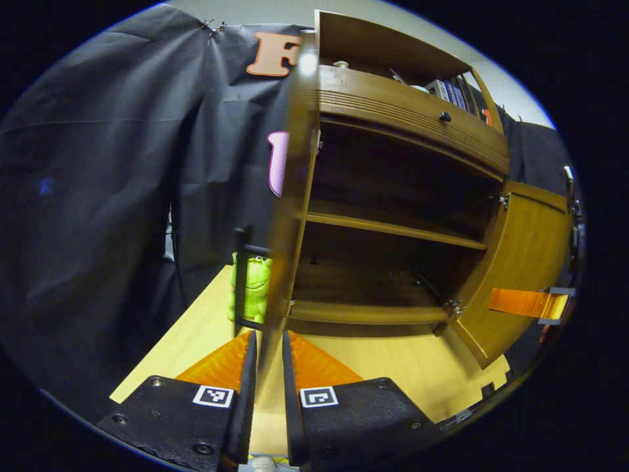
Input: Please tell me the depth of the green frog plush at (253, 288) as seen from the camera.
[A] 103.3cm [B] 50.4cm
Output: B
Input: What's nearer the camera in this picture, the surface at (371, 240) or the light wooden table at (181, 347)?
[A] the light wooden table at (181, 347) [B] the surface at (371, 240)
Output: A
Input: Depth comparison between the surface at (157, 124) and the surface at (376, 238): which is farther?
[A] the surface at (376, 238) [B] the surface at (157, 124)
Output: A
